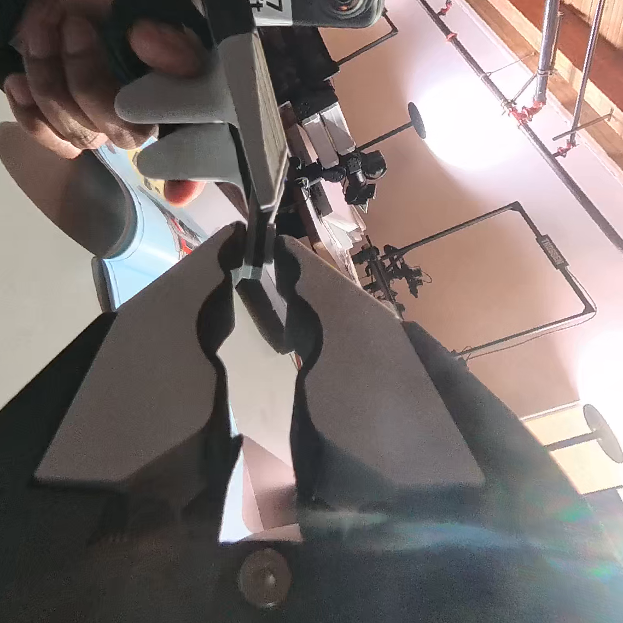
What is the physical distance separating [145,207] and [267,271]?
27.1 cm

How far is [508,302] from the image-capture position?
13.011ft

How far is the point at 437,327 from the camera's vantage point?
408.8cm

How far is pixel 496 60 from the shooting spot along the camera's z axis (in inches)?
189.34

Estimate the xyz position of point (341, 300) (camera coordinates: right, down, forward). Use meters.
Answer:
(0.006, -0.003, 0.103)

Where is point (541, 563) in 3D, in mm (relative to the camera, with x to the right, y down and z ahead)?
(29, 32, 63)

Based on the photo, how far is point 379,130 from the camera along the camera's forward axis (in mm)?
4880

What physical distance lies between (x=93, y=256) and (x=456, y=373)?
239 millimetres

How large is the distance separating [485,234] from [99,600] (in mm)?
4486

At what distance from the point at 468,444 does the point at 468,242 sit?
441.1 centimetres

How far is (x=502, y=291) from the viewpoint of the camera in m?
4.000

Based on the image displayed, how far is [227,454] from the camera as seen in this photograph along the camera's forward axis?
1.079 feet

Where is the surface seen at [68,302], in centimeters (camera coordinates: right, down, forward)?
(-13.1, -0.6, 22.4)

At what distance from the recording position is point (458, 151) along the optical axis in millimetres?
4563

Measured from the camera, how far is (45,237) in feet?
0.736

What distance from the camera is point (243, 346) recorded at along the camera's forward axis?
43.8 centimetres
